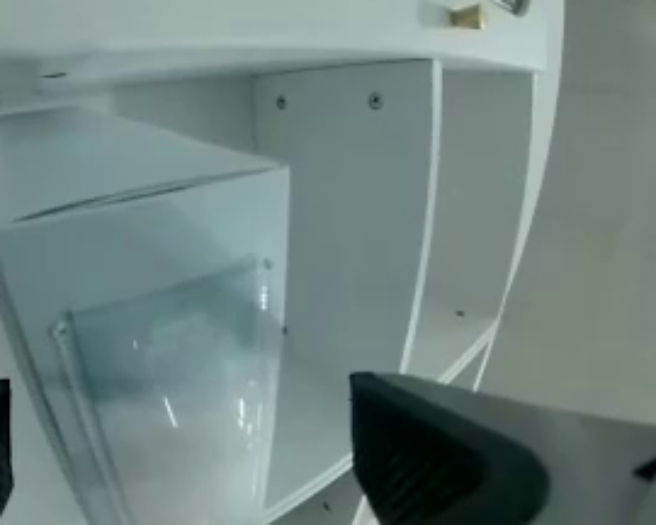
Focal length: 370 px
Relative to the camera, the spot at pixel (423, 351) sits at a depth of 57.8 cm.
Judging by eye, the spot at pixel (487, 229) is 63.7 cm from the camera.
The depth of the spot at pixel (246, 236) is 7.9 cm.
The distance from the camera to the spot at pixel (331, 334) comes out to 47.8 cm.
